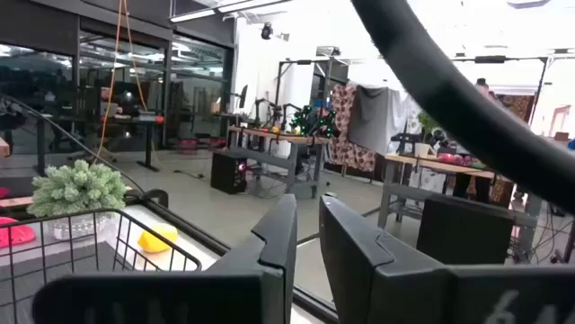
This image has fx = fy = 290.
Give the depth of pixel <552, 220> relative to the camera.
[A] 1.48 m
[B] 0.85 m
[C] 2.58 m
[C]
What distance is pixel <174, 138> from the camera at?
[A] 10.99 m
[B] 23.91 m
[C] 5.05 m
[C]
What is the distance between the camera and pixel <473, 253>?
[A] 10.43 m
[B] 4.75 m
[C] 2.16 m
[C]
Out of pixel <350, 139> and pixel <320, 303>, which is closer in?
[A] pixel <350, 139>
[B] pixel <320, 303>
[B]
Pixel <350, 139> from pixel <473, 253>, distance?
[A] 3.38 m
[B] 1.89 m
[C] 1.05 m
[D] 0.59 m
[A]
